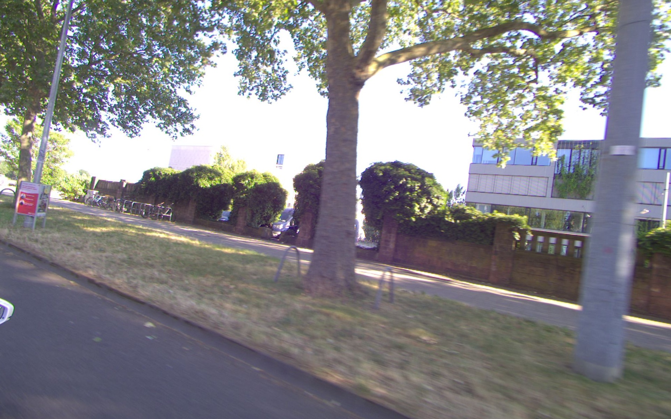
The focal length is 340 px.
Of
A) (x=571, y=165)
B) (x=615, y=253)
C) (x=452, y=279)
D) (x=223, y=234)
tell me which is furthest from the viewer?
(x=571, y=165)

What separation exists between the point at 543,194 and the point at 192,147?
219 feet

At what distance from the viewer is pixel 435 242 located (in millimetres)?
14616

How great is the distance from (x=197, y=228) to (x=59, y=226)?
893 cm

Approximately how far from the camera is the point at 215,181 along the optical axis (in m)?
22.3

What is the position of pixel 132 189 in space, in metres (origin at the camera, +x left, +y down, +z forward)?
(16.18, -2.28, 27.29)

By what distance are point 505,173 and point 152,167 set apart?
40546 millimetres

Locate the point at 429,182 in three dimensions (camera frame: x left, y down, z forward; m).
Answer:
(-4.05, -1.52, 15.06)

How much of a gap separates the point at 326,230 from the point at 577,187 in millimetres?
45029

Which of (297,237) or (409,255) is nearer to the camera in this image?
(409,255)

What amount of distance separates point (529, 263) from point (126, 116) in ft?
67.1

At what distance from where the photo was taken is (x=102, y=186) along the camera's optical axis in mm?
29812

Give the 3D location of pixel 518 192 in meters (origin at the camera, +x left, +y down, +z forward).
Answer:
(-23.16, -3.19, 43.91)

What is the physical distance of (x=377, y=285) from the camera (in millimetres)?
8947

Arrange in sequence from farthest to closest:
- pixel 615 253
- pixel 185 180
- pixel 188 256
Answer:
pixel 185 180 > pixel 188 256 > pixel 615 253

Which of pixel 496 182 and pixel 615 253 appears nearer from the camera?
pixel 615 253

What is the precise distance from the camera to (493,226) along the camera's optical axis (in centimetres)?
1346

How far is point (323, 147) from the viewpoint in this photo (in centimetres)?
669

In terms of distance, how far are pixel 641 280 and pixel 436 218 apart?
6932mm

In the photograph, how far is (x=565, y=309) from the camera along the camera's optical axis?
9.75 m

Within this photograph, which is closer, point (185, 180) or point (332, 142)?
point (332, 142)

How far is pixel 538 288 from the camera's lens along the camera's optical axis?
12.6m

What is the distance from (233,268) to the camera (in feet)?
26.4
